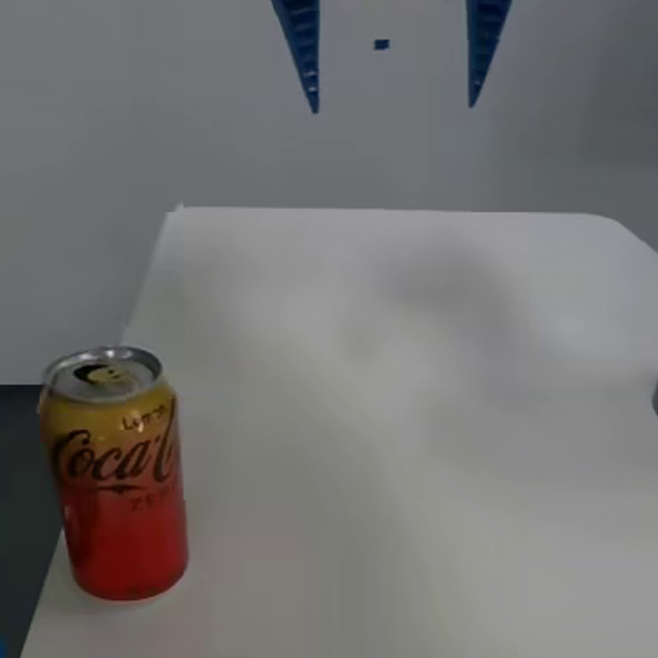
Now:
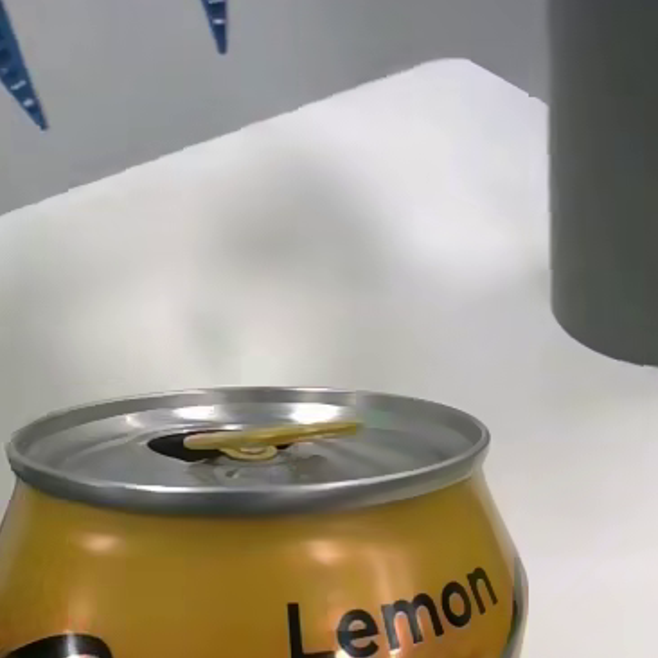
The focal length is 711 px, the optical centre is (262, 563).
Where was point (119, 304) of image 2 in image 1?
[284, 300]
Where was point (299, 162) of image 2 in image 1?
[460, 251]
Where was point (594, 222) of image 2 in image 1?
out of view
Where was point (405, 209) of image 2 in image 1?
[544, 308]
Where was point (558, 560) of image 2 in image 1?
[622, 569]
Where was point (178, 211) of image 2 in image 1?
[349, 253]
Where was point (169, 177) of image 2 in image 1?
[346, 229]
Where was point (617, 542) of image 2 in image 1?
out of view
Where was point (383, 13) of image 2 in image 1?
[543, 185]
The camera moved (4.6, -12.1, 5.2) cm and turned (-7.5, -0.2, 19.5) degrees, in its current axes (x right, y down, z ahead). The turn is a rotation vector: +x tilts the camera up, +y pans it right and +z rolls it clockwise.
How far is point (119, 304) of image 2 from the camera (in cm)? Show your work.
Match in image 1: (284, 300)
Lens distortion: small
Without the rotation = (284, 300) rotated by (7.5, 0.2, -19.5) degrees = (177, 198)
Disparity in y = 198 - 304 = -106 px
Pixels from centre = 198 - 563 = -365 px
Depth = (focal length * move down - pixels from centre * move ahead) / disparity = (711 * (-12.1) - (-365) * 5.2) / (-106) = (-8603.1 - (-1898)) / (-106) = -6705.1 / (-106) = 63.3 cm
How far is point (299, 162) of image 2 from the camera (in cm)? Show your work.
Match in image 1: (460, 251)
Lens distortion: small
Without the rotation = (460, 251) rotated by (7.5, 0.2, -19.5) degrees = (337, 80)
Disparity in y = 80 - 162 = -82 px
Pixels from centre = 80 - 563 = -483 px
Depth = (focal length * move down - pixels from centre * move ahead) / disparity = (711 * (-12.1) - (-483) * 5.2) / (-82) = (-8603.1 - (-2511.6)) / (-82) = -6091.5 / (-82) = 74.3 cm
